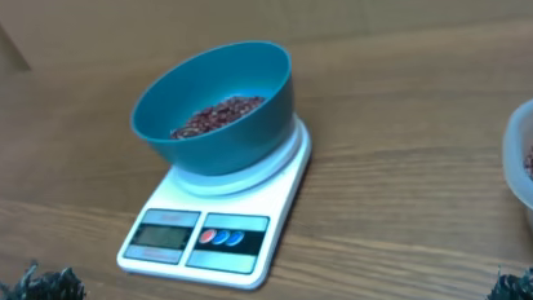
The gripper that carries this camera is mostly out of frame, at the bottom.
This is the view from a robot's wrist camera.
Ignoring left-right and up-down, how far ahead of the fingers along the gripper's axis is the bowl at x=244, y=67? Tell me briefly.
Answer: Roughly 40.0 centimetres.
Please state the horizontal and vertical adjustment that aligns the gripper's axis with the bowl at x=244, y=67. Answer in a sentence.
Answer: Move 5.3 centimetres to the left and 5.2 centimetres down.
